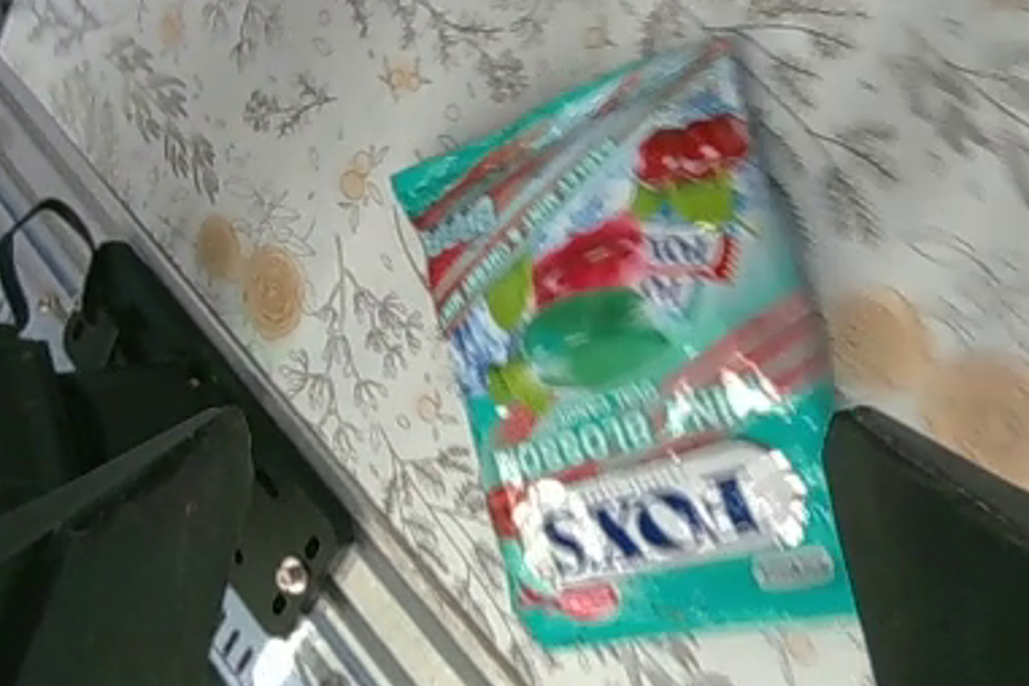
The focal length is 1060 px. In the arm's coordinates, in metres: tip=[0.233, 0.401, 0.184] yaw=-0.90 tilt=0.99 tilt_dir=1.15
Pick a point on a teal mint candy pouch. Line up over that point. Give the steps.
Teal mint candy pouch: pixel (625, 306)
Where the gripper would land: (916, 340)
Offset right in the picture ≈ -0.079 m
Offset up in the picture ≈ 0.009 m
Picture right, in the arm's axes = (cos(yaw), sin(yaw)) = (cos(-0.90), sin(-0.90)) = (0.622, -0.783)
Picture up, in the arm's axes = (-sin(yaw), cos(yaw)) = (0.783, 0.622)
Move = offset right × picture right + offset up × picture up = -0.079 × (0.622, -0.783) + 0.009 × (0.783, 0.622) = (-0.042, 0.067) m
New position = tip + move = (0.233, 0.401) + (-0.042, 0.067) = (0.191, 0.468) m
Distance to move = √((-0.042)² + 0.067²) = 0.079 m
Lined up already (within 0.02 m)? 0.079 ≥ 0.02, so no
